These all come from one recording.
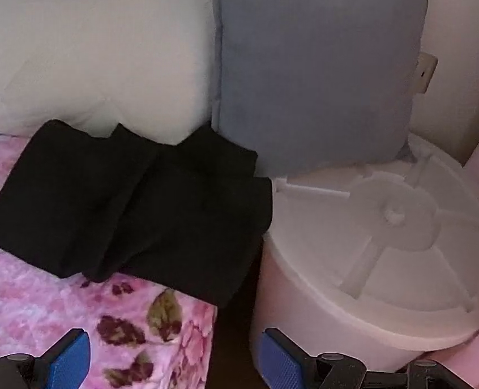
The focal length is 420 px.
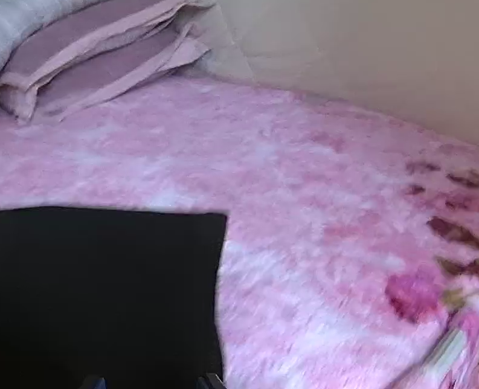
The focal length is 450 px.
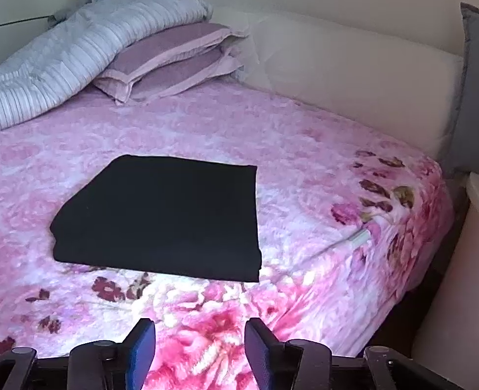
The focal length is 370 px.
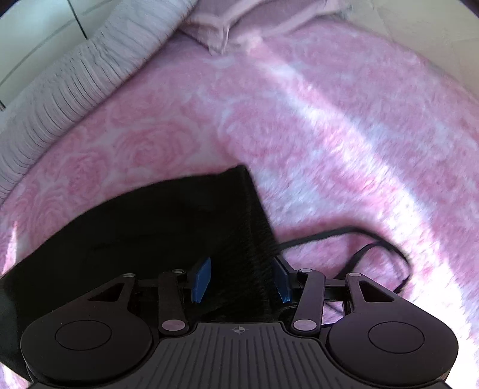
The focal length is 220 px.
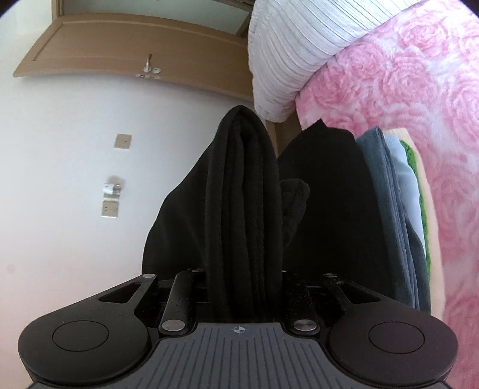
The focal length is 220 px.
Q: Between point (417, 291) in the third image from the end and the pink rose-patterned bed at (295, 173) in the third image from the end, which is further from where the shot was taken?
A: point (417, 291) in the third image from the end
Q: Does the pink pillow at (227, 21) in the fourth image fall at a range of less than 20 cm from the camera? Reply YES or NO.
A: NO.
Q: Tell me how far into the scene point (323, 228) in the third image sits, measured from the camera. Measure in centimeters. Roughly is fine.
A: 53
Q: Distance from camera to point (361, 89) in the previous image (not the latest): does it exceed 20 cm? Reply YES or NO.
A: YES.
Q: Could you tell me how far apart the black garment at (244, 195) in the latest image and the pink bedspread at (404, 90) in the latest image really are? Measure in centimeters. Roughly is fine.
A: 41
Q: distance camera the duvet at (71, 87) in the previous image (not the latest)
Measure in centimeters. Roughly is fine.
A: 32
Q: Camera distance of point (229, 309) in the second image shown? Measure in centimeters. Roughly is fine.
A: 30
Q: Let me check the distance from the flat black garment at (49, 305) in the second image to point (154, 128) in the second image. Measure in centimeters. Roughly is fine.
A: 51
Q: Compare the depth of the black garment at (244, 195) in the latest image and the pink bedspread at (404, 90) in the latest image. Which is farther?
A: pink bedspread
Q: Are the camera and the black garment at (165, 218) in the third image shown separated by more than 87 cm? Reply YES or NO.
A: NO.
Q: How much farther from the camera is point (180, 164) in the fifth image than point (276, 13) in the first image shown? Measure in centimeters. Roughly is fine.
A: 71
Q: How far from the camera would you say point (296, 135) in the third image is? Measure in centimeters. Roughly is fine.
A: 86
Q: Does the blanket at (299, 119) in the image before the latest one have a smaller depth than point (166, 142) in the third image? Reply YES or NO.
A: YES.
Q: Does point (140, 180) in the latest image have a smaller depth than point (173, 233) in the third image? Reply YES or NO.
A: NO.
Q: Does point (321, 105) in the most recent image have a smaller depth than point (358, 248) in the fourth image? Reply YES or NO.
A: NO.
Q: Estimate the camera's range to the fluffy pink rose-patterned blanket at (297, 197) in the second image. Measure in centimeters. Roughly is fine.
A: 47
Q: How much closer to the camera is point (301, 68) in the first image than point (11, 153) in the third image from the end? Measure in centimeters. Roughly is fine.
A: 11
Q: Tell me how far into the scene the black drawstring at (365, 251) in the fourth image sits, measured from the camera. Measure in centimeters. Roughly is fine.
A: 19
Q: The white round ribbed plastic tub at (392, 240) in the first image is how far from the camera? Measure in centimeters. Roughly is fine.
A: 64
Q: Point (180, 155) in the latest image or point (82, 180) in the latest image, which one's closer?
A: point (82, 180) in the latest image
